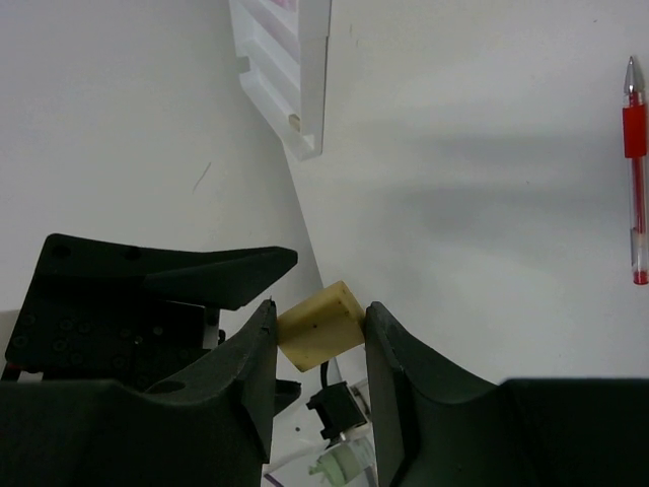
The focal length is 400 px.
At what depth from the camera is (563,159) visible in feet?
0.91

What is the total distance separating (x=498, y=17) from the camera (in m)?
0.28

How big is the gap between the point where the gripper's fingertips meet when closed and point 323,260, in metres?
0.67

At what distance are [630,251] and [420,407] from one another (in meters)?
0.27

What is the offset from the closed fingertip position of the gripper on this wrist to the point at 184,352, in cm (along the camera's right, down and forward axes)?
(-7.5, 3.3, 6.1)

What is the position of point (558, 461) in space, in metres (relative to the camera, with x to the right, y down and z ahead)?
(0.019, 0.018, 0.033)

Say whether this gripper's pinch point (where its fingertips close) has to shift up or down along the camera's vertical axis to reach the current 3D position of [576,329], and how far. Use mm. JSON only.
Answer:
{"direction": "down", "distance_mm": 44}

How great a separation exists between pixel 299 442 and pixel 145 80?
2.257ft

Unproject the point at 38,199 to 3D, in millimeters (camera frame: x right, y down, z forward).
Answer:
(-529, -88, 711)

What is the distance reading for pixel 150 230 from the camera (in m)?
0.80

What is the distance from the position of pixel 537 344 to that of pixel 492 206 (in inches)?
5.29

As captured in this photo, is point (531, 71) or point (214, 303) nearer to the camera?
point (214, 303)

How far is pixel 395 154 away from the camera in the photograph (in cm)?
45.9

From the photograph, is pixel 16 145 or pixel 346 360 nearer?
pixel 16 145

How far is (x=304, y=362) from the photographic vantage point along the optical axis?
152mm

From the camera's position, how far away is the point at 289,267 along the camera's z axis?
186 millimetres

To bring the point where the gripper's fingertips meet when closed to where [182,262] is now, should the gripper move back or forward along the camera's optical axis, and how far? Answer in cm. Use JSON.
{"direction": "forward", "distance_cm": 3.8}

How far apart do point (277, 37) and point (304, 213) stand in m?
0.33

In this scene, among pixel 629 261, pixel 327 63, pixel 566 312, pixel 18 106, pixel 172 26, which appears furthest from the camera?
pixel 172 26

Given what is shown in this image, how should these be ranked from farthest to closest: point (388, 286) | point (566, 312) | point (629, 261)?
1. point (388, 286)
2. point (566, 312)
3. point (629, 261)

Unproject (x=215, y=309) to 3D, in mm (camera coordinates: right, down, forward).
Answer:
(-68, 36, 233)

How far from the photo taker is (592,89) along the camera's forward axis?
0.24m

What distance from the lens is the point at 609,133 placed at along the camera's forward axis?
0.24 metres

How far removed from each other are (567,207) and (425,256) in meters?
0.20

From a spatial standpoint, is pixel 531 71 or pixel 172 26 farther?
pixel 172 26

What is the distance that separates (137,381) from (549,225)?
0.983 ft

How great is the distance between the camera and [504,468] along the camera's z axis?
0.139 ft
